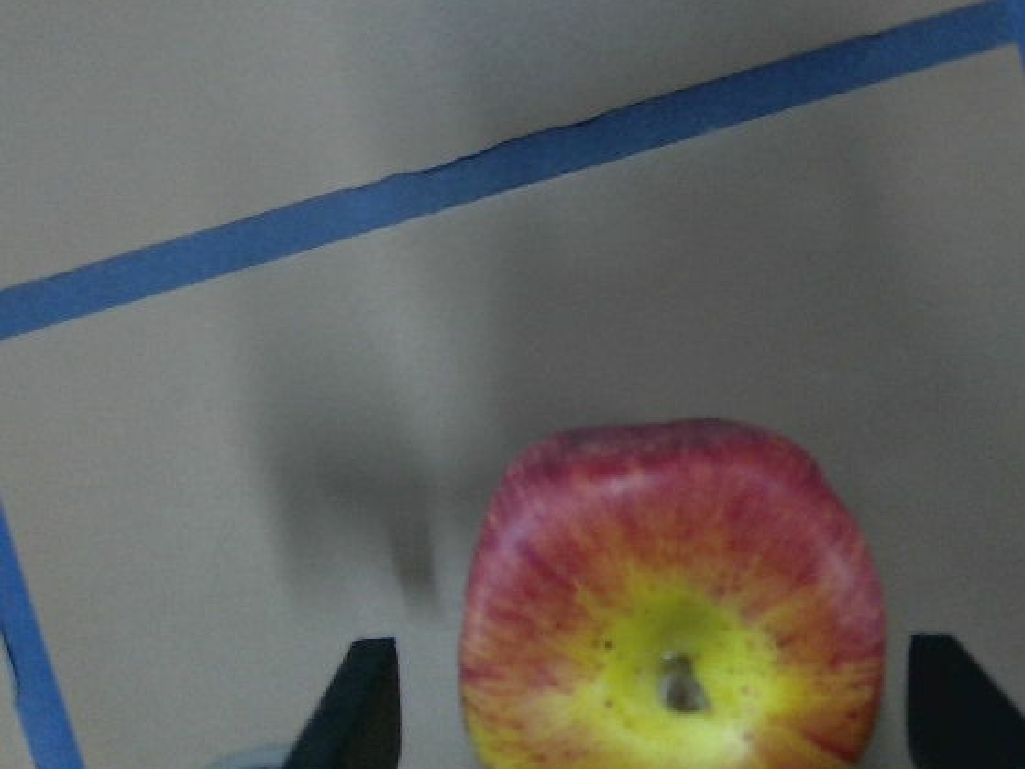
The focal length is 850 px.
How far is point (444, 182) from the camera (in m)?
0.17
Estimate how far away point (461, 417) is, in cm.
17.5
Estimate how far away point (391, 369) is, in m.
0.17
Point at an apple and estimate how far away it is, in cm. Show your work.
Pixel: (673, 608)
Edge pixels: (466, 601), (881, 601)
Size in pixels = 881 - 466 = 415 px
Actual size ≈ 5.9 cm
Depth = focal length * actual size / size in pixels = 850 * 5.9 / 415 = 12.1 cm
